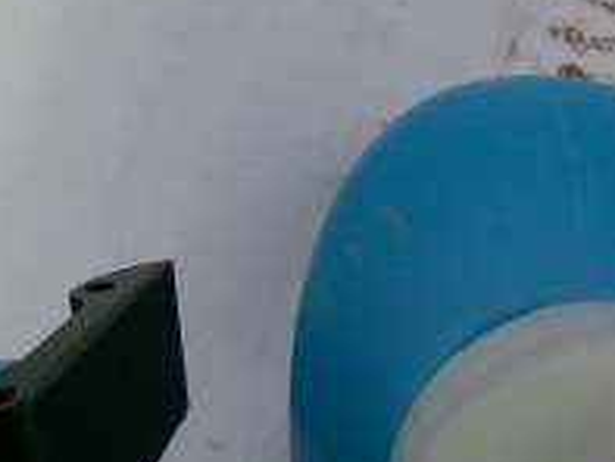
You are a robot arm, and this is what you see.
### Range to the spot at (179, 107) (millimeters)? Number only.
230

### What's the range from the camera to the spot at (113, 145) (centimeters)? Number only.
23.4

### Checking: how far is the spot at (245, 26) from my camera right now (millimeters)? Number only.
225

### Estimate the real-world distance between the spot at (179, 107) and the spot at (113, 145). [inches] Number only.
1.0

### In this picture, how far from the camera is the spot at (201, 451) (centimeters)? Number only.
24.0

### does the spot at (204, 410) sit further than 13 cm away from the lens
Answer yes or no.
Yes

